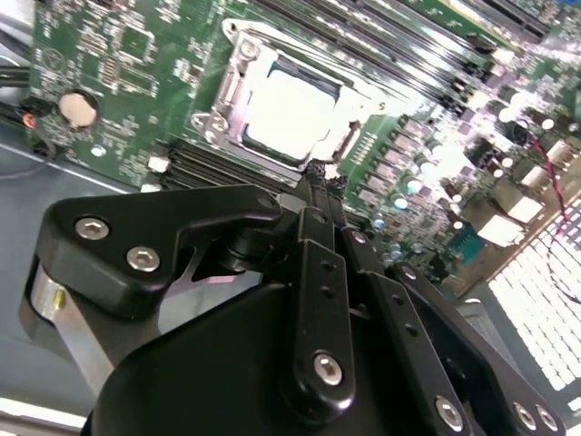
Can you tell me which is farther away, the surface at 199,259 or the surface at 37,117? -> The surface at 37,117.
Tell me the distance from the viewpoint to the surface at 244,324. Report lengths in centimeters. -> Approx. 7.3 centimeters.
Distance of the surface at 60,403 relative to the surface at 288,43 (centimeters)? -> Approx. 30.8 centimeters.
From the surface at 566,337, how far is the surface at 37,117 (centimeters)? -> Approx. 31.0 centimeters.
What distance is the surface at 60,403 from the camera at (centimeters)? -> Approx. 27.6 centimeters.
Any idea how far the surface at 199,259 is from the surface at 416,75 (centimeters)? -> Approx. 16.5 centimeters.
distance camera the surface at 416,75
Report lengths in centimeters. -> Approx. 20.0 centimeters.
